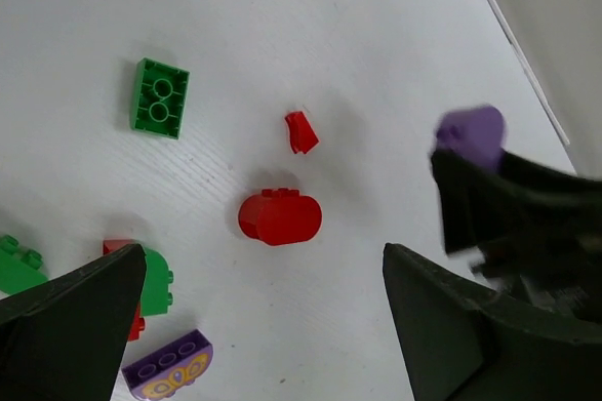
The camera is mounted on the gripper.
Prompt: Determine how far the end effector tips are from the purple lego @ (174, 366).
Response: approx. 0.180 m

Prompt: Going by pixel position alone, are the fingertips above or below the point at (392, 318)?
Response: above

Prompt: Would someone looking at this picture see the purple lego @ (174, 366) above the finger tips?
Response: no

